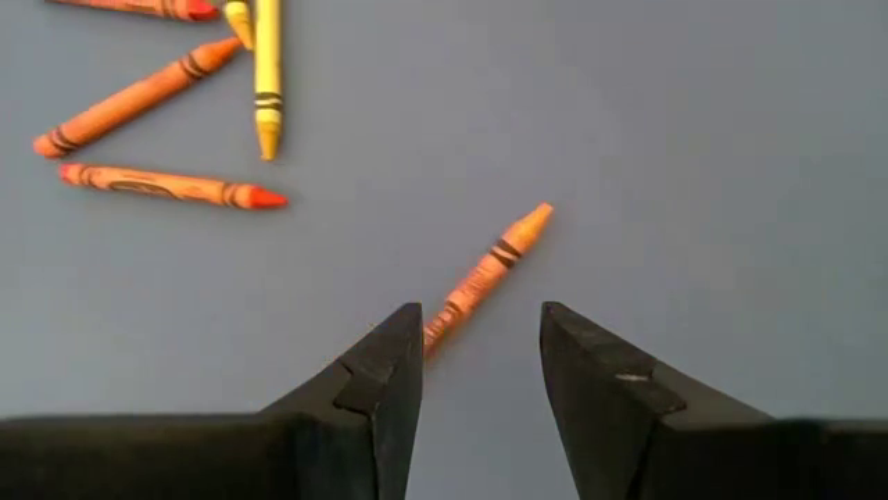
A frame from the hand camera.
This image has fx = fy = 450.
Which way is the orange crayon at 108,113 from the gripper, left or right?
left
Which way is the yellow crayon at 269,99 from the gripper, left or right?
left
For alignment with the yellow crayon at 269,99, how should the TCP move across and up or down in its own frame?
74 mm left, then 50 mm up
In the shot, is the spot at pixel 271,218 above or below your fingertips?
above
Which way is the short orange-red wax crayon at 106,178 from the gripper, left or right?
left
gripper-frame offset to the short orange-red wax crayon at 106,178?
139 mm left, then 22 mm up, then 73 mm forward
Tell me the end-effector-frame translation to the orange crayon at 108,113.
141 mm left, then 45 mm up, then 85 mm forward
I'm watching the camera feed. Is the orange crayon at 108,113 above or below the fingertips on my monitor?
above
